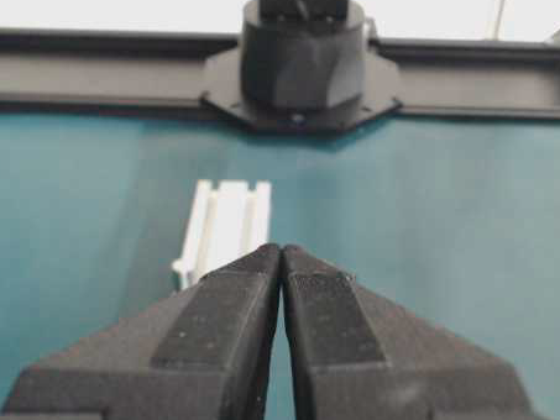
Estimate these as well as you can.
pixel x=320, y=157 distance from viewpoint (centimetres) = 66.6
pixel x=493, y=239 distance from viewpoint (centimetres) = 56.8
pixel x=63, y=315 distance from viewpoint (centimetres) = 48.7
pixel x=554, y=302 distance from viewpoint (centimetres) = 50.7
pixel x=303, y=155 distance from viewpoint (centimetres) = 67.0
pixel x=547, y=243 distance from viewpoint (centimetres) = 56.3
